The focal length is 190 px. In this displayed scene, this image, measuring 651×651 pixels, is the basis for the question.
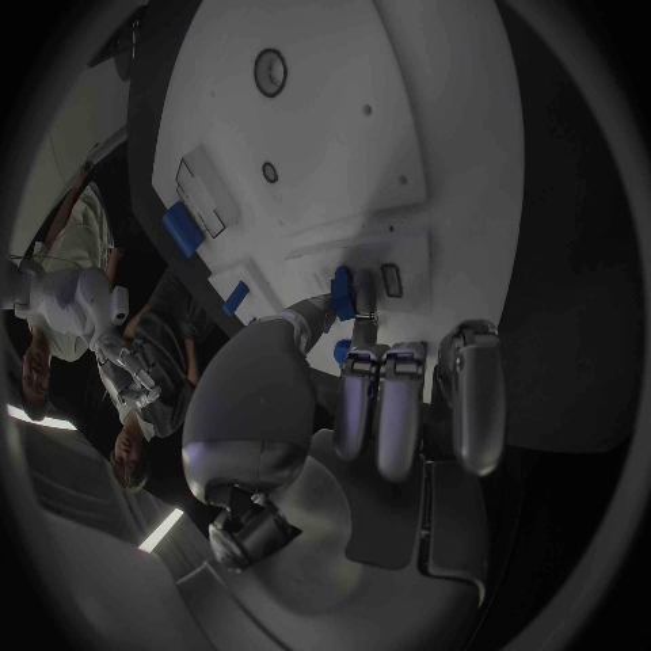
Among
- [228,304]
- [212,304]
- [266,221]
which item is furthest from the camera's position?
[212,304]

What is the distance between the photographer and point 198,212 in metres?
0.155

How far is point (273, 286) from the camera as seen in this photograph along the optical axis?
0.712 feet

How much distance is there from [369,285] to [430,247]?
44 mm

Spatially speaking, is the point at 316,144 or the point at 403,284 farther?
the point at 403,284

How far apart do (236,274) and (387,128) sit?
210mm

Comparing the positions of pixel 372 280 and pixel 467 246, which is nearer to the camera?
pixel 467 246

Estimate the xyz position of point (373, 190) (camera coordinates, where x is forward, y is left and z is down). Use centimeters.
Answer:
(8.4, -2.3, -5.6)

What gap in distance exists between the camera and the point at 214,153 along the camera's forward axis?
114 millimetres

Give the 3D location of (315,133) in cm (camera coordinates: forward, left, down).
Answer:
(7.5, 0.7, -8.0)

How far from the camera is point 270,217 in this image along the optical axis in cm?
13.1

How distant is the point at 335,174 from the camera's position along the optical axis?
87 millimetres

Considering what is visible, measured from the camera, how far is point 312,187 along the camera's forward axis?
99mm

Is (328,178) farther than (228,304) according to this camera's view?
No

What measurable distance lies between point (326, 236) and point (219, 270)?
21.7 cm

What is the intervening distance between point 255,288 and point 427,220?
7.55 inches

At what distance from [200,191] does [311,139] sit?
123 millimetres

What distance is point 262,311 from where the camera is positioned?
251 millimetres

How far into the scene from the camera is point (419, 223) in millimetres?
91

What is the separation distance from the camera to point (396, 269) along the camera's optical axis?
0.361 ft

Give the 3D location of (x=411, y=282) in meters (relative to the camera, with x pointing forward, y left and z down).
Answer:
(0.111, -0.053, -0.023)

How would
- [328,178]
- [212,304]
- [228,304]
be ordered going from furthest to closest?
[212,304] → [228,304] → [328,178]

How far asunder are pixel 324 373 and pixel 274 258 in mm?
259
